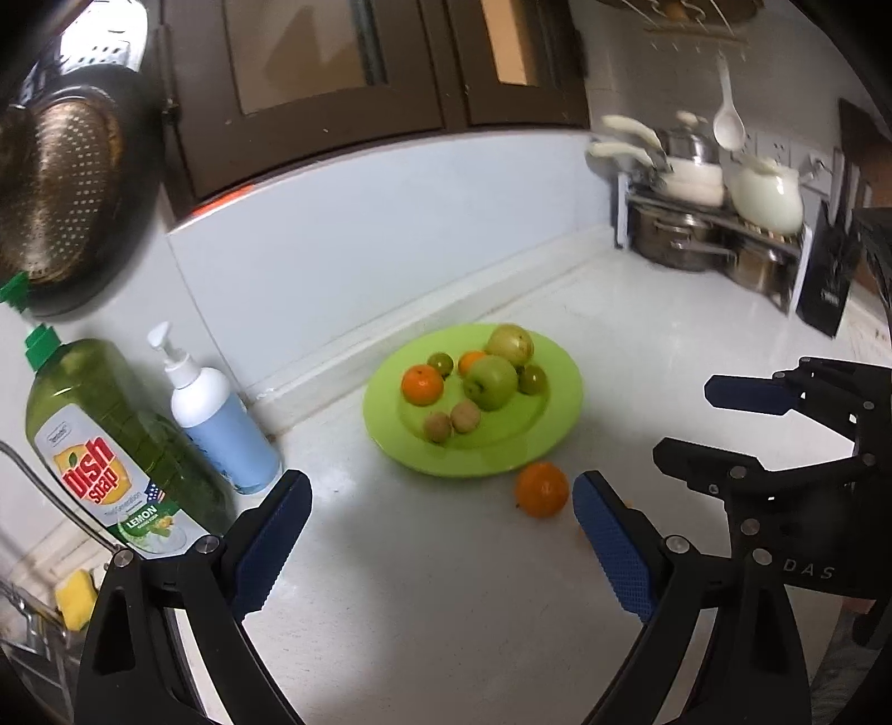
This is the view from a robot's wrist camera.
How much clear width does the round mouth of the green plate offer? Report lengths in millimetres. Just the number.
196
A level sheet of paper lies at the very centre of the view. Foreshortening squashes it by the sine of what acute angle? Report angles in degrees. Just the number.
37
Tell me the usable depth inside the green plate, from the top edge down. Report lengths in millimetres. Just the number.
15
